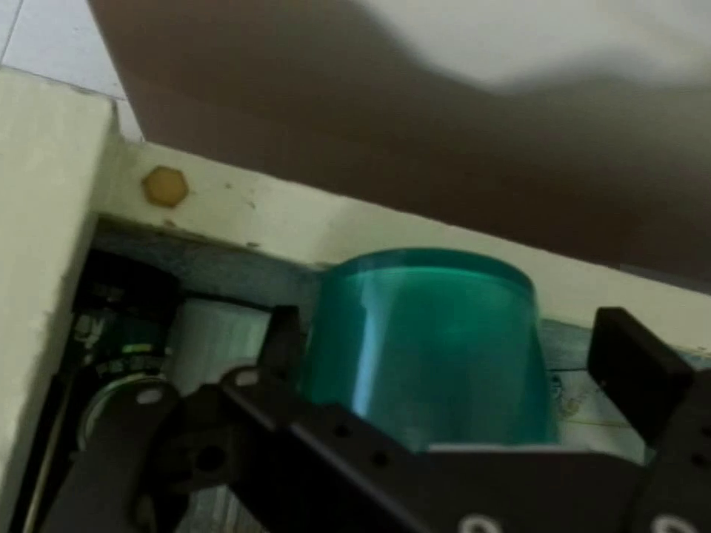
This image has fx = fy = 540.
Not the pixel distance, the real one: how far is point column 646, row 505 from point column 108, row 127?
Answer:
12.2cm
Checking: how far is point column 378, row 108 from my camera right now?
Answer:
25.6cm
For this image, determine the depth of point column 599, row 83.
Answer:
21.1cm
In this picture, how far from the camera is point column 599, row 183?
Answer:
30.2cm
Does point column 104, row 64 fall at a range of less than 30cm from the camera?
Answer:
no
